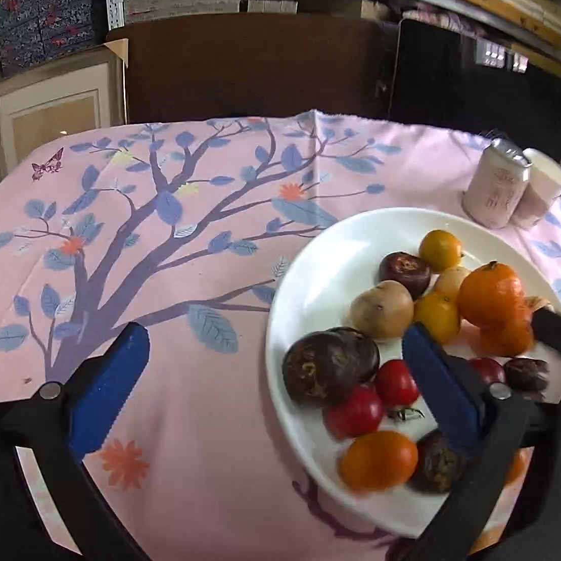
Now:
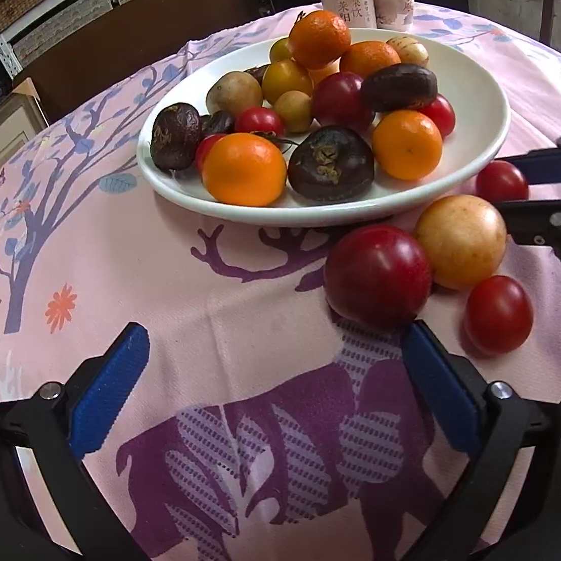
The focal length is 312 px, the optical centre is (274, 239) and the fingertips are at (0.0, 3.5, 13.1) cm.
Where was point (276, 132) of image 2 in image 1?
[413, 402]
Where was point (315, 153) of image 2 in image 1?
[440, 458]
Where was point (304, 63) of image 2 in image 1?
[463, 313]
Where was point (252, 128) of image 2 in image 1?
[399, 397]
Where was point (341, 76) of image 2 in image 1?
[489, 366]
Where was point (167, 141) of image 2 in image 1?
[312, 375]
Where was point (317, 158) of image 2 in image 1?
[439, 464]
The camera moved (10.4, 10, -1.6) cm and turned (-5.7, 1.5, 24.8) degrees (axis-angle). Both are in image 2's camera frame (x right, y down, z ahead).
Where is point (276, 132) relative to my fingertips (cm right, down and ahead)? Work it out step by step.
In image 1: (413, 402)
Lens distortion: too large to triangulate
Depth by eye ≈ 17.4 cm
Right of the camera ≈ 0.1 cm
Down from the camera ≈ -6.3 cm
Offset = (right, down, depth) − fingertips = (0.1, -6.3, 17.4) − (0.0, 3.5, 13.1) = (0.1, -9.8, 4.3) cm
Is that point where the fingertips would close? no
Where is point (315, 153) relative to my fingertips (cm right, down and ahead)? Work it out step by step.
In image 1: (440, 458)
Lens distortion: too large to triangulate
Depth by eye ≈ 14.7 cm
Right of the camera ≈ 2.0 cm
Down from the camera ≈ -4.2 cm
Offset = (right, down, depth) − fingertips = (2.0, -4.2, 14.7) − (0.0, 3.5, 13.1) = (2.0, -7.7, 1.6) cm
Is that point where the fingertips would close? no
